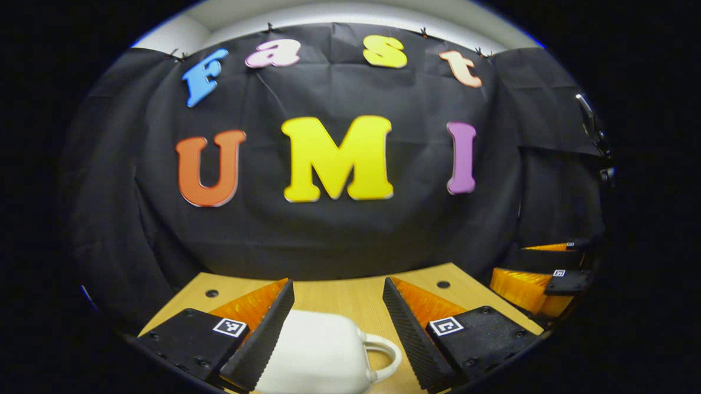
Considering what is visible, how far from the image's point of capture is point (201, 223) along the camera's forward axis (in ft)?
1.60

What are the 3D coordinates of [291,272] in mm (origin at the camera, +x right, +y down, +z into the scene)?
(-195, 287, 554)

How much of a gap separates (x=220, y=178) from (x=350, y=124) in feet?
1.48

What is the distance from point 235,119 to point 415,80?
0.64 metres

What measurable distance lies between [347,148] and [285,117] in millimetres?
222

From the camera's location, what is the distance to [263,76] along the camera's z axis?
1.550 ft

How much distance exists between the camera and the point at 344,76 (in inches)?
19.84

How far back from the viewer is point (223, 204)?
1.639 feet

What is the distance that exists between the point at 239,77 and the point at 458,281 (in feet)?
3.75

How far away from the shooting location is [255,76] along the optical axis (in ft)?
1.54

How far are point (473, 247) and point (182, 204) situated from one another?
1161 millimetres

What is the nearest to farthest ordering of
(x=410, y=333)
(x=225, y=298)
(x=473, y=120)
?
(x=410, y=333), (x=225, y=298), (x=473, y=120)

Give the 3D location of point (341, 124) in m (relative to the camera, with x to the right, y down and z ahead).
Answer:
(-0.023, -0.243, 0.515)

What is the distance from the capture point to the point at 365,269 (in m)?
0.59

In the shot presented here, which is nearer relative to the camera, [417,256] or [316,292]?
[316,292]

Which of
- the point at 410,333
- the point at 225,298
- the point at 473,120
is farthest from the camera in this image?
the point at 473,120

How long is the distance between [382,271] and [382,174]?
1.246 ft

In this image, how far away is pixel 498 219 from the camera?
61.6 cm

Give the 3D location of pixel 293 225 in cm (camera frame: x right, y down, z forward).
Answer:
(-17.0, 9.7, 52.9)

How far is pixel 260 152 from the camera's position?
50.2 cm

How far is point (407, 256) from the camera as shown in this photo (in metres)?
0.61

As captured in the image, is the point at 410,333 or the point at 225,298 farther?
the point at 225,298

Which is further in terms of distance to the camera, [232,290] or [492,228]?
[492,228]
